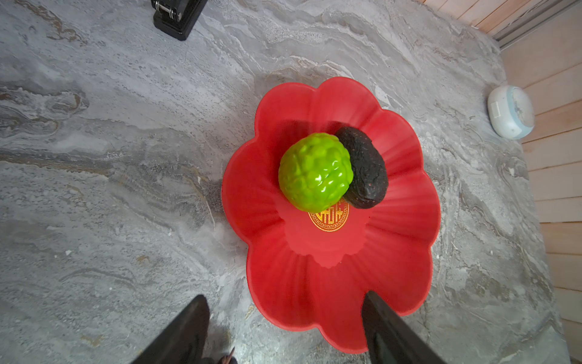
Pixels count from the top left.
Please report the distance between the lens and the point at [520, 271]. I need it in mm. Maybe 382mm.
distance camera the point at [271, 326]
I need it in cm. That's 20.8cm.
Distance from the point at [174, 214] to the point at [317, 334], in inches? Around 7.5in, point to point.
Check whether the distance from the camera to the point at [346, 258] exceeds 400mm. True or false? false
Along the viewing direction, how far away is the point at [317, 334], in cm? Roughly 22.4cm.
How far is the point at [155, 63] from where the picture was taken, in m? Its depth is about 0.208m.
